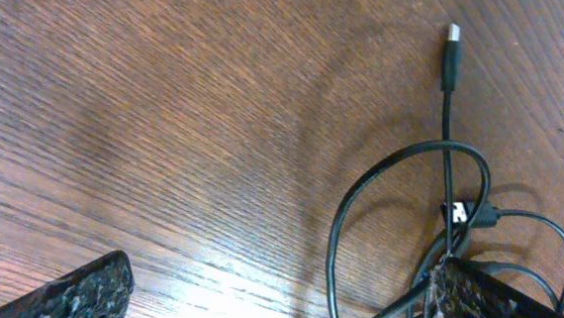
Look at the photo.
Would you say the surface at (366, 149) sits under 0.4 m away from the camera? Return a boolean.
True
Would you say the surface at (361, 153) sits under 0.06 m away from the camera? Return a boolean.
False
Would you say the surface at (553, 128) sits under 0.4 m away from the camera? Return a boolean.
True
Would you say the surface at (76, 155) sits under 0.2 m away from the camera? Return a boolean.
True
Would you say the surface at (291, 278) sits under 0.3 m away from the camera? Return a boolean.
True
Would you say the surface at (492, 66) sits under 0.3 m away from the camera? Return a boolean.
True
